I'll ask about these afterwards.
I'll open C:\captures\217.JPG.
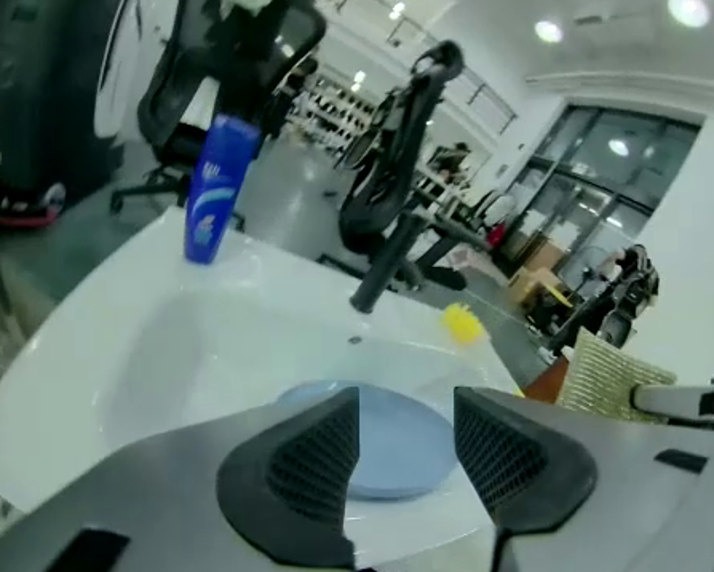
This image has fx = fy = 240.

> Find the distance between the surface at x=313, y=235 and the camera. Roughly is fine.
64 inches
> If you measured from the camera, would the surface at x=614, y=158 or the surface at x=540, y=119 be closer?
the surface at x=614, y=158
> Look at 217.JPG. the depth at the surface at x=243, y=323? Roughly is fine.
12 inches
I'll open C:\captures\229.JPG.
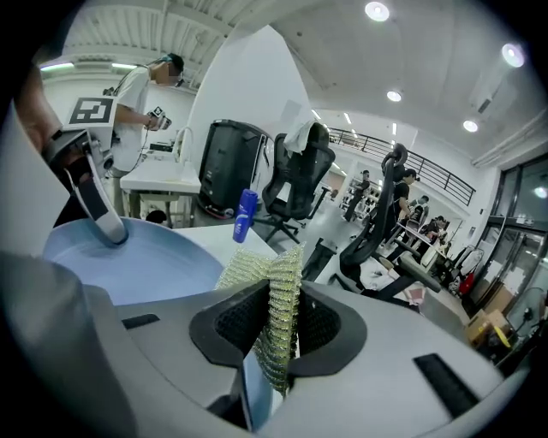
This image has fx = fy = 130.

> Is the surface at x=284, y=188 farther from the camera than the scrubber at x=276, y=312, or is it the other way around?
the surface at x=284, y=188
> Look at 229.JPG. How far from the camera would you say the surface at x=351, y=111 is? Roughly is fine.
167 inches
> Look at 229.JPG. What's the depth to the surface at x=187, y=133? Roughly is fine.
42 inches
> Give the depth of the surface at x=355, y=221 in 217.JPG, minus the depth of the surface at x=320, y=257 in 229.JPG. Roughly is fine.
24 inches
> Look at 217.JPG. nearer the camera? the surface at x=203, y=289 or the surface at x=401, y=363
the surface at x=203, y=289
